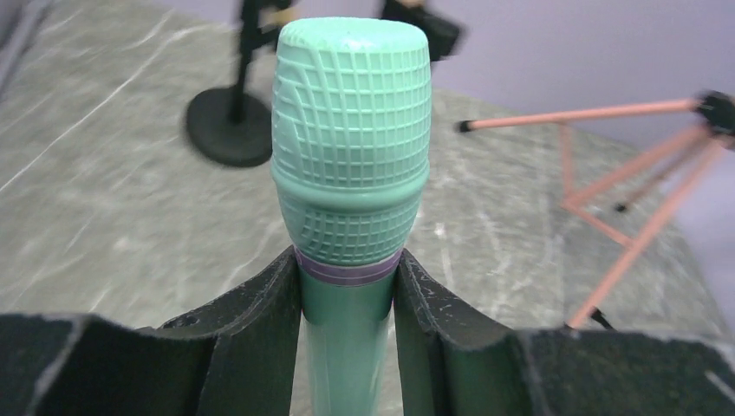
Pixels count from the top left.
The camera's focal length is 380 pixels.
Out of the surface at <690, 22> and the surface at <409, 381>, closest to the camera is the surface at <409, 381>.
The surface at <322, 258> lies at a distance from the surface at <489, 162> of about 569 mm.
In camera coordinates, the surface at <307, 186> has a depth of 94 mm.
